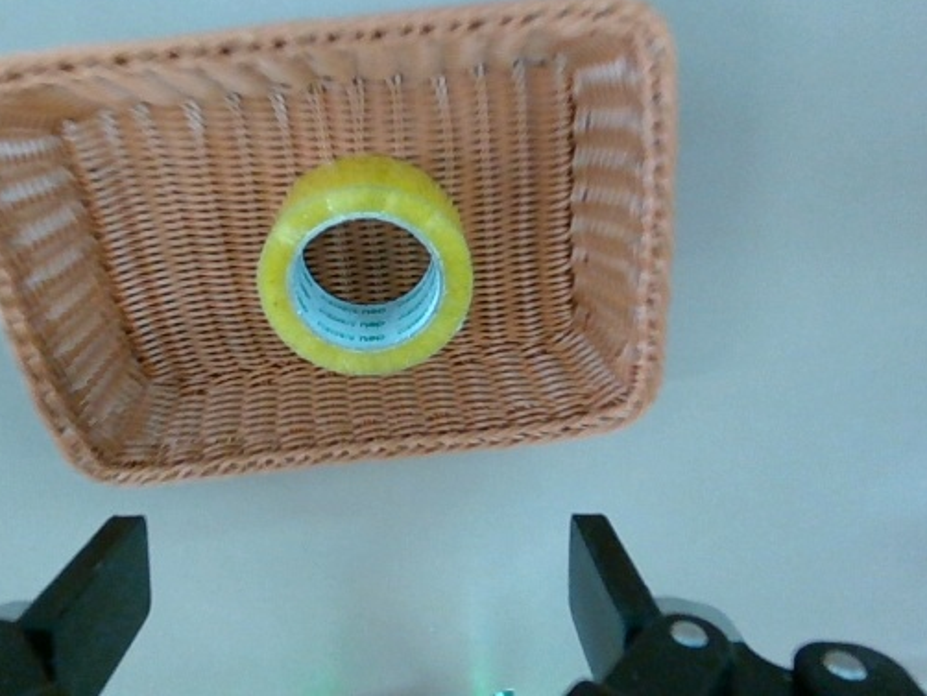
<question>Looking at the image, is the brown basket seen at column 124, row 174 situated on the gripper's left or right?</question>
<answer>left</answer>
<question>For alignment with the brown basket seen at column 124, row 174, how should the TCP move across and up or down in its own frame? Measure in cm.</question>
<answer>14.4 to the left / 8.9 up</answer>
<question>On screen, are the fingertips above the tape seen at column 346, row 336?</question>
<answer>no</answer>
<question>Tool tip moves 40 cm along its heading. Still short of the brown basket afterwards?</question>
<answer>no</answer>
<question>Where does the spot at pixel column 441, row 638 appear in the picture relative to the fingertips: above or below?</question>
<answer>below</answer>
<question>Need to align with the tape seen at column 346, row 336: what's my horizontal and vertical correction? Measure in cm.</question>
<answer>2.3 to the left / 0.0 up</answer>
